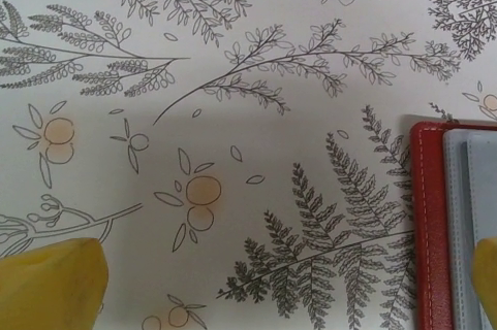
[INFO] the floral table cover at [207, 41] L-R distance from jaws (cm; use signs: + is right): -4
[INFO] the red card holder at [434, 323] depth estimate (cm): 14
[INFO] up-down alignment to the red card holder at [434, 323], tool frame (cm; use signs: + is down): 6
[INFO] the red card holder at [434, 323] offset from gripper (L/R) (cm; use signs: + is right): 5
